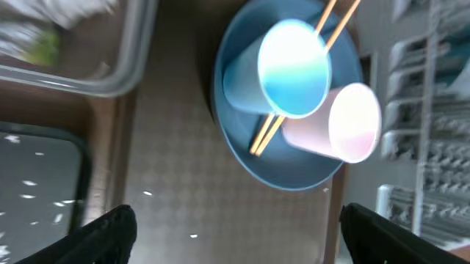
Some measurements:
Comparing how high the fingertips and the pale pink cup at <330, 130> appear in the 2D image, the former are lower.
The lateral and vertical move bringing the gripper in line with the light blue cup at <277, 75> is 4 cm to the right and 2 cm up.
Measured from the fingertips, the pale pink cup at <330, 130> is 16 cm away.
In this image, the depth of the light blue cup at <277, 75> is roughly 23 cm.
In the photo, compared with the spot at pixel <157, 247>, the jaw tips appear higher.
